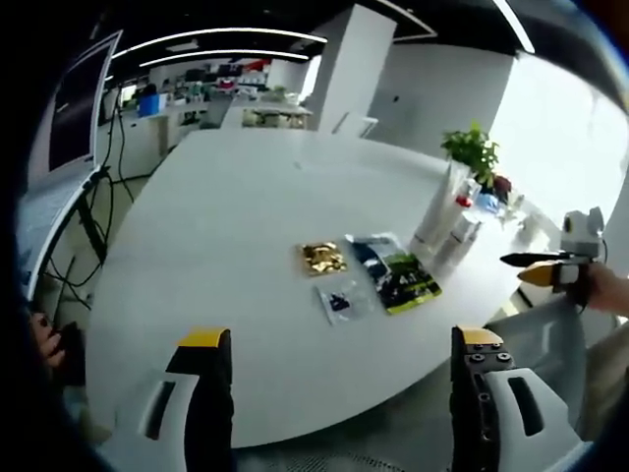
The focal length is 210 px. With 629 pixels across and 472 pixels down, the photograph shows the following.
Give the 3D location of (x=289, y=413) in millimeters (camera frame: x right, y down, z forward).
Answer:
(-42, 160, 141)

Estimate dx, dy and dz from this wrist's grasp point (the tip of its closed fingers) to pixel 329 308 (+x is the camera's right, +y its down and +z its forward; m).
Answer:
(-0.003, 0.032, 0.124)

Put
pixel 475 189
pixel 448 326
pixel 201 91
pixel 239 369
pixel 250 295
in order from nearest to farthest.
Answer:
1. pixel 239 369
2. pixel 250 295
3. pixel 448 326
4. pixel 475 189
5. pixel 201 91

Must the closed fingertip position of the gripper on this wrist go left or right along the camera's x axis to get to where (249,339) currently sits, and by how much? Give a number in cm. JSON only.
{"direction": "left", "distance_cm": 8.8}

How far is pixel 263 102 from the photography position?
2381 mm

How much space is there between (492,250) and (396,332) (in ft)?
1.575

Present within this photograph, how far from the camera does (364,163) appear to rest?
0.748 m

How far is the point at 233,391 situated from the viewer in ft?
0.466

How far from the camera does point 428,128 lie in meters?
2.339

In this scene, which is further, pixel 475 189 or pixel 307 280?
pixel 475 189

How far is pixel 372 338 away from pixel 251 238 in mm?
229

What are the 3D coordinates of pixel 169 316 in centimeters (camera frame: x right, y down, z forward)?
(-19.3, 8.7, 17.4)

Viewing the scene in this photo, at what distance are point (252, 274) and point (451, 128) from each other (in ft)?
9.316

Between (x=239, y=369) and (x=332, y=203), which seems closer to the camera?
(x=239, y=369)

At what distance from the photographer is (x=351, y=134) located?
1335 millimetres

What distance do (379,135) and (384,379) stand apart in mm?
3468

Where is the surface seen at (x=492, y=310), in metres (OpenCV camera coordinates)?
(0.307, 0.133, 0.301)

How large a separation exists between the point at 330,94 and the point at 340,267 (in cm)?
273.0

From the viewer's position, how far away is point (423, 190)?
2.292 ft

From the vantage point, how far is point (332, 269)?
0.298 meters

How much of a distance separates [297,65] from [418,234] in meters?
5.355

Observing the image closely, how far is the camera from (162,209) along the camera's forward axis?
0.987ft

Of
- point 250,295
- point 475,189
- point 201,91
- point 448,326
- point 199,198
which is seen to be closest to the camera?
point 250,295

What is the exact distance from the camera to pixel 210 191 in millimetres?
382

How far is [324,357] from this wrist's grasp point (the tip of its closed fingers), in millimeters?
103

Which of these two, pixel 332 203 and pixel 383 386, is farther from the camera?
pixel 332 203

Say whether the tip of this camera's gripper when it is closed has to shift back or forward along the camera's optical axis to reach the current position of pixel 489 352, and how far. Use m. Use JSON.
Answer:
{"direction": "back", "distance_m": 0.060}
